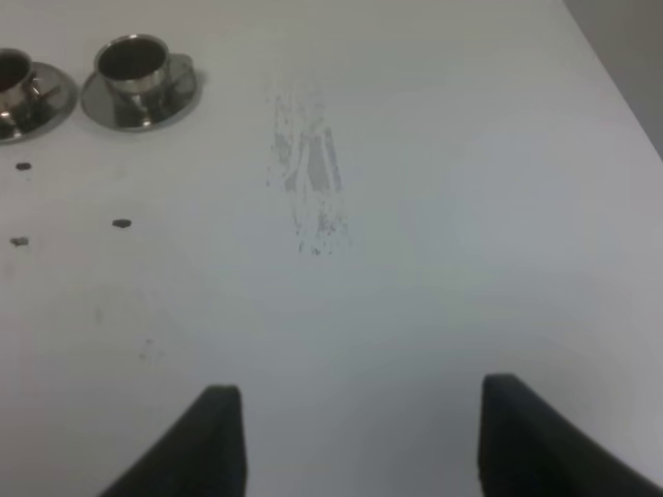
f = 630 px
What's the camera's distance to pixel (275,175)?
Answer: Pixel (275,175) is at a depth of 46.9cm.
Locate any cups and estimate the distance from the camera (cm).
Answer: (135,66), 49.9cm
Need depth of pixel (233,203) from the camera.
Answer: In this image, the depth of pixel (233,203) is roughly 45.4cm.
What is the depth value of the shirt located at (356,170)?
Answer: I don't see the shirt anywhere in the frame.
